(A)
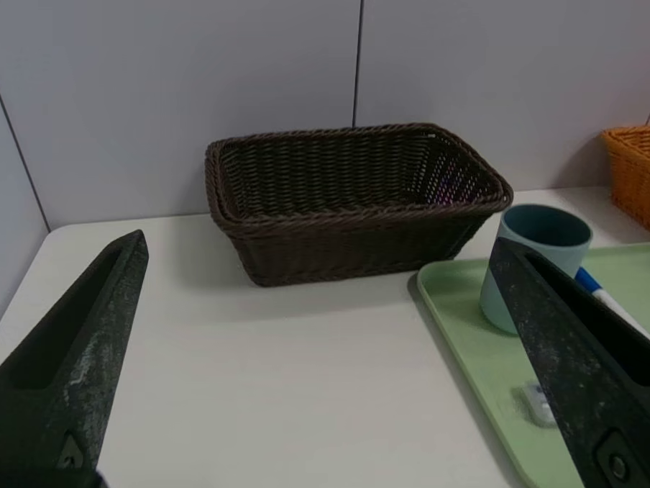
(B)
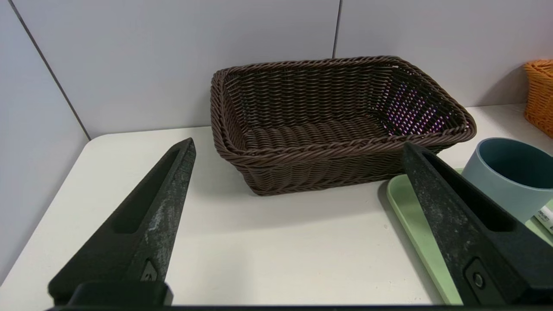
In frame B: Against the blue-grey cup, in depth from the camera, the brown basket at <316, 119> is farther.
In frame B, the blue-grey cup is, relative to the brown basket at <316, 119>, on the right.
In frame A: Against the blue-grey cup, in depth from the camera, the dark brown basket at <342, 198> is farther.
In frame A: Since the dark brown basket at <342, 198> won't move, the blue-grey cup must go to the left in the image to meet it.
